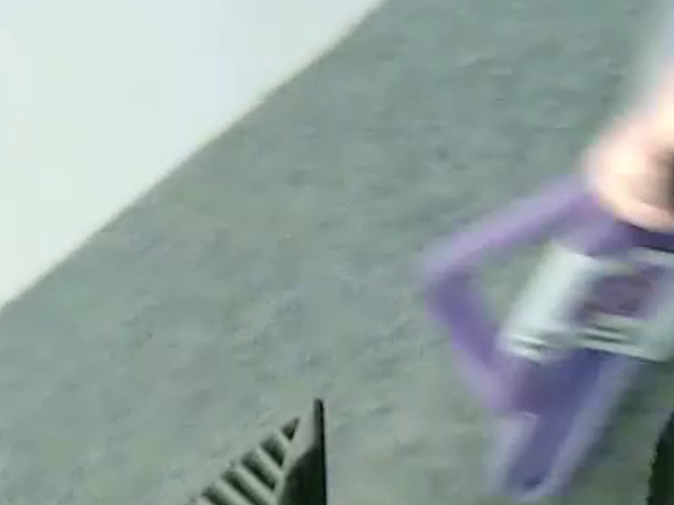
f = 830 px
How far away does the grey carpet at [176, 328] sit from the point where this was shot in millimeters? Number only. 441
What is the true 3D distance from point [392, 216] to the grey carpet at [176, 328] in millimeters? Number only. 128
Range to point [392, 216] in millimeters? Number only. 432
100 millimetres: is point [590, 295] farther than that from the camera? yep
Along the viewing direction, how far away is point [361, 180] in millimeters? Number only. 463
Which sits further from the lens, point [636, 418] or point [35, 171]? point [35, 171]
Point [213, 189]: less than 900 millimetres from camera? yep
